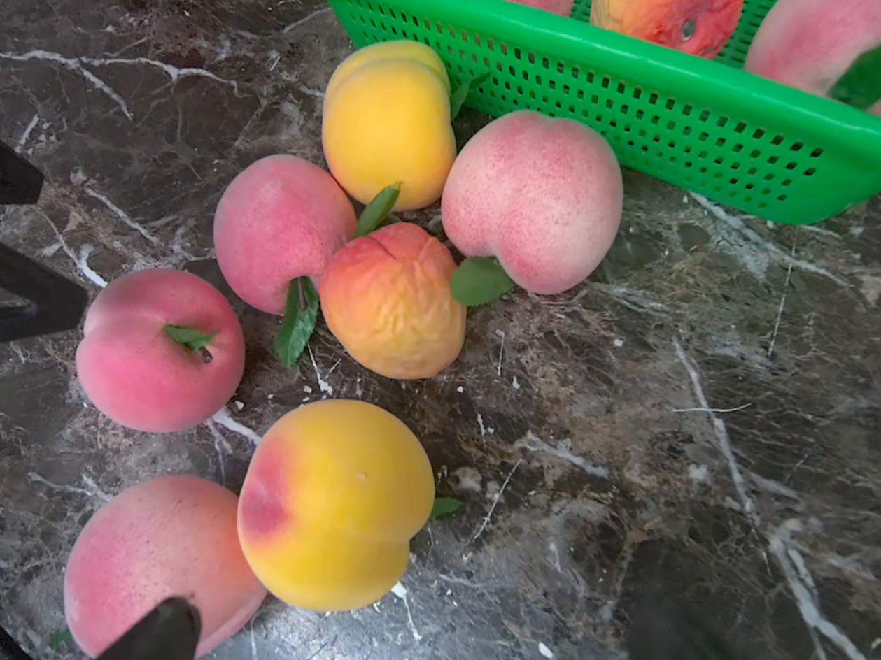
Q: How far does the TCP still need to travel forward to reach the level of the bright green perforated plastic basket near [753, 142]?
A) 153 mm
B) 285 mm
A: A
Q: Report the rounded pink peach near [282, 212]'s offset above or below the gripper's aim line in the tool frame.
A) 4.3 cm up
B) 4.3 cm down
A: A
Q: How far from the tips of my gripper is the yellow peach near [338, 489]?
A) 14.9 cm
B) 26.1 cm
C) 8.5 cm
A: C
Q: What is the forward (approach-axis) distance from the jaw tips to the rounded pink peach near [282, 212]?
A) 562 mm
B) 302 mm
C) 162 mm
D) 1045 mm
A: C
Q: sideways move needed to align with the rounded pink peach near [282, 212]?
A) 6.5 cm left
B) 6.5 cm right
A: A
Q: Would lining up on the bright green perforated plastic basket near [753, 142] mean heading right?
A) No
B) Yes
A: B
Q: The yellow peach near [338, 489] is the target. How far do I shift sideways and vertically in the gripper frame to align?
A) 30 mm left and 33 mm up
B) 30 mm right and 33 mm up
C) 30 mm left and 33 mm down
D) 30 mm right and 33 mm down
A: C
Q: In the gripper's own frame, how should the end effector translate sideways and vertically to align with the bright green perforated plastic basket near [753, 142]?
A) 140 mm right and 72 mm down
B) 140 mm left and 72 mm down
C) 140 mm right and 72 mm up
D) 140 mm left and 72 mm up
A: C
